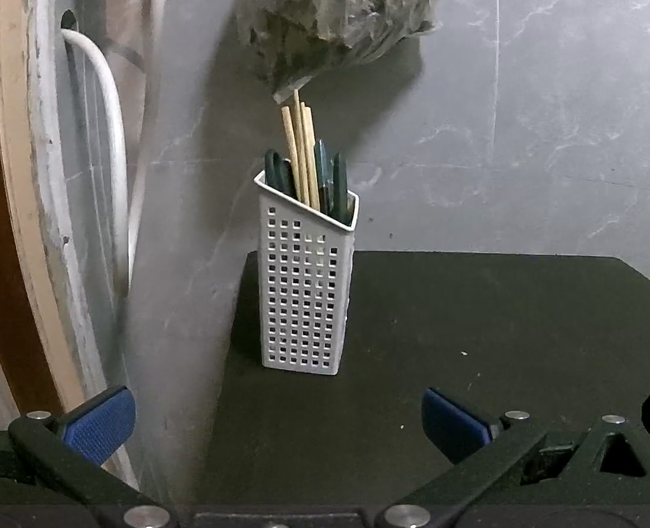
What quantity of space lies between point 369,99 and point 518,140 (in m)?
0.253

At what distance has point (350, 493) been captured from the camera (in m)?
0.274

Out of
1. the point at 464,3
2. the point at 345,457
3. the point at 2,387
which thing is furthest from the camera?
the point at 2,387

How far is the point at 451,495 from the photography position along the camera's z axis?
0.212 ft

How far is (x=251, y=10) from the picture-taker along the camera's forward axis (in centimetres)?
41.5

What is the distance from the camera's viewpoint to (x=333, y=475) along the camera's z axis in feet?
0.943

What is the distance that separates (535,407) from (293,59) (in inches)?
17.09

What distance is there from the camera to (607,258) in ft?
2.363

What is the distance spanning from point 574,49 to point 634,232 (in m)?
0.376

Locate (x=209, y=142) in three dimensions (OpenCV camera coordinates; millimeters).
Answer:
(-169, -183, 620)

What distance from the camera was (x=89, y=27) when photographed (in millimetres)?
526

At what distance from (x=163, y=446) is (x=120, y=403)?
869mm

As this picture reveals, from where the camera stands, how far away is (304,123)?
0.405m

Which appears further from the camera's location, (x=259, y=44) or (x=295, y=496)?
(x=259, y=44)

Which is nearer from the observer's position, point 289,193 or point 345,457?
point 345,457

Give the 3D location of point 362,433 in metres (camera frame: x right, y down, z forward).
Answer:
(0.032, 0.134, 0.330)

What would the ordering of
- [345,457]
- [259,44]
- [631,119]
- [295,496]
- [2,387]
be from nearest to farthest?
[295,496], [345,457], [259,44], [631,119], [2,387]

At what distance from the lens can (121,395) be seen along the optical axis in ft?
0.395

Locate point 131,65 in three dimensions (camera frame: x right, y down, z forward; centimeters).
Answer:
(-28.0, -30.1, 56.1)

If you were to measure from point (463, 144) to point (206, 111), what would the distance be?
393mm

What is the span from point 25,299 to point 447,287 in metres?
0.605

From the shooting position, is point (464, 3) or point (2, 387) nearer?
point (464, 3)

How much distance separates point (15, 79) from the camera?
0.419m
